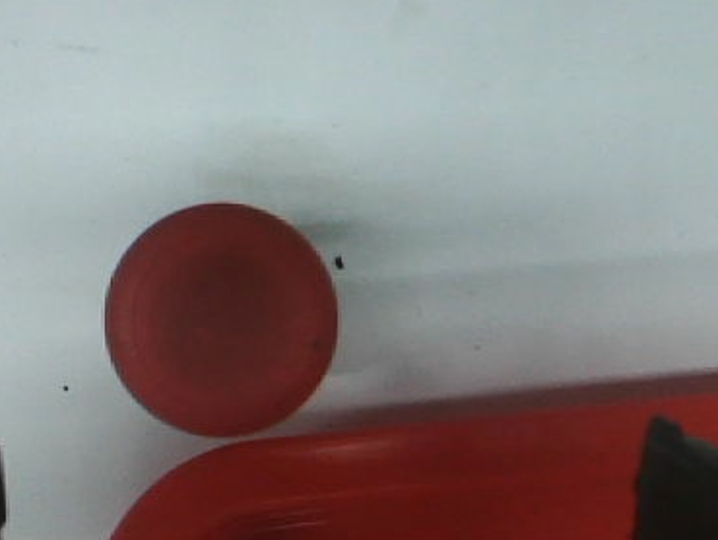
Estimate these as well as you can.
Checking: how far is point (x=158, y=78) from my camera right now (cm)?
roughly 23 cm
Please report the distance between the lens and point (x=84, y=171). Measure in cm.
roughly 23 cm
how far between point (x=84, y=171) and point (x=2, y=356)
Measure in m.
roughly 0.05 m
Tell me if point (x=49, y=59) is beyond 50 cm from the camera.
no
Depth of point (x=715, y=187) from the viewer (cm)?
roughly 25 cm
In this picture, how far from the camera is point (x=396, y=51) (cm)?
roughly 24 cm
